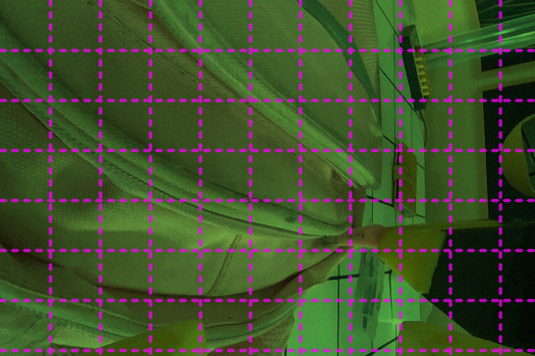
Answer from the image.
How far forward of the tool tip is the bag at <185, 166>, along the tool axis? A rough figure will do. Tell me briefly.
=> The bag at <185, 166> is 3 cm ahead.
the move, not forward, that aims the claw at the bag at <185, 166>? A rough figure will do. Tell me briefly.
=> 3 cm to the left and 4 cm up, then it's aligned.
